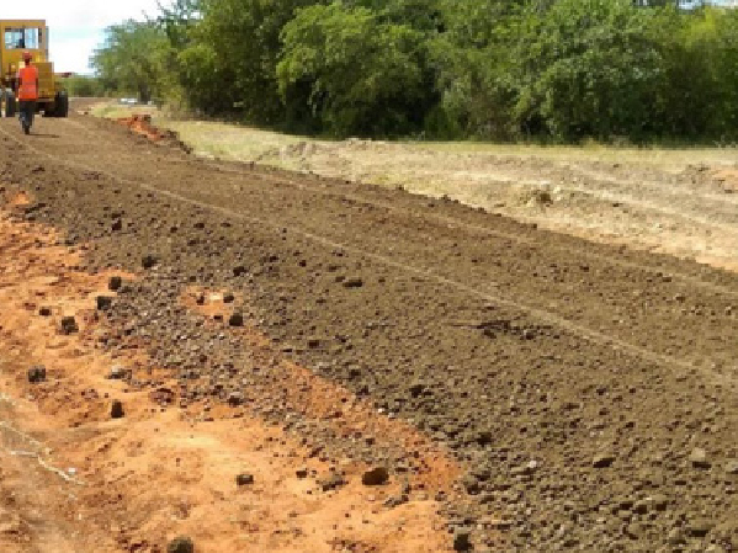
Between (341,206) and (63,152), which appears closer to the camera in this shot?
(341,206)

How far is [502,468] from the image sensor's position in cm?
561

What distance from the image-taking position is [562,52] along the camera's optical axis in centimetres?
2563

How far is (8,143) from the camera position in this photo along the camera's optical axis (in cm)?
2159

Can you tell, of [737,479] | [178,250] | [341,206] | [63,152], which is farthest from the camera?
[63,152]

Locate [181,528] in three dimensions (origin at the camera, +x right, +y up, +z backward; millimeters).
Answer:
(-896, -1206, -5537)

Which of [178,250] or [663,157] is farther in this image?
[663,157]

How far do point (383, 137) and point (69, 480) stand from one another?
77.4ft

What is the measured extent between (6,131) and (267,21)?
32.6 ft

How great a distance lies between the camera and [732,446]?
17.6 feet

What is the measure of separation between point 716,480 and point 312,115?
27626 mm

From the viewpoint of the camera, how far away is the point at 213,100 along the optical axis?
123ft

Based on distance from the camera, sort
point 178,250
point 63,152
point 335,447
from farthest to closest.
point 63,152
point 178,250
point 335,447

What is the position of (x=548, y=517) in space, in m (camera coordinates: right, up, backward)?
(0.76, -1.03, -5.07)

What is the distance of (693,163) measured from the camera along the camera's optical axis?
19306 mm

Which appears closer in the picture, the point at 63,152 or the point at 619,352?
the point at 619,352

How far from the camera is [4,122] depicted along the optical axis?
2789 cm

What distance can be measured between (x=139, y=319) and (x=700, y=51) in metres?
19.7

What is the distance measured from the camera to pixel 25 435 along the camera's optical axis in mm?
6789

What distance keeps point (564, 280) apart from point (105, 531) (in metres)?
4.59

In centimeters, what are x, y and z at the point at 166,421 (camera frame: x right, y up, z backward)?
(-121, -87, -689)

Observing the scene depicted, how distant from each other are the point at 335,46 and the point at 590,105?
665cm

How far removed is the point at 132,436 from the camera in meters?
6.71
